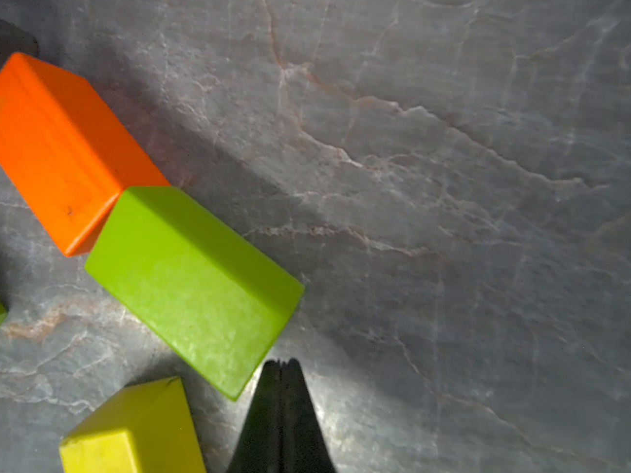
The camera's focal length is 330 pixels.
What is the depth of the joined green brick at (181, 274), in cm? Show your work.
Actual size: about 5.7 cm
Edges: (109, 218), (271, 345)
Size in pixels = sqrt((271 - 109)^2 + (345 - 218)^2) = 206 px
Distance = focal length * actual size / size in pixels = 330 * 5.7 / 206 = 9.1 cm
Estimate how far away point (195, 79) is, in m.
0.127
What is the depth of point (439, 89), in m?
0.108
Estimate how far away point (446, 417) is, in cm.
10.8
